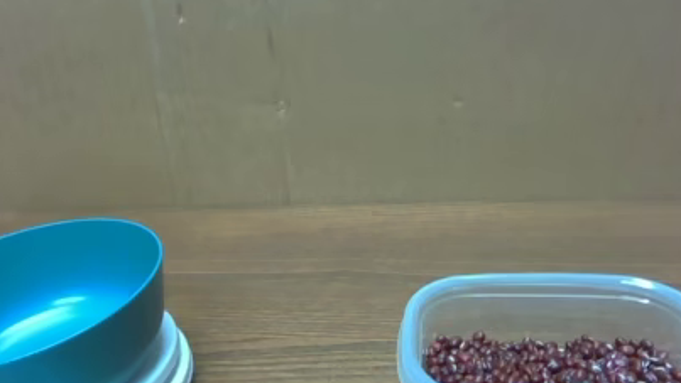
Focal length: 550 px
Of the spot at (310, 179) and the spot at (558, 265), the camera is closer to the spot at (558, 265).
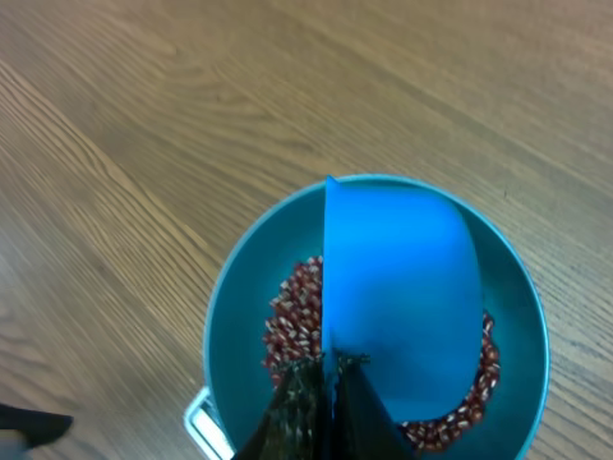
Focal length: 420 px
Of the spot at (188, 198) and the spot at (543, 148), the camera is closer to the spot at (543, 148).
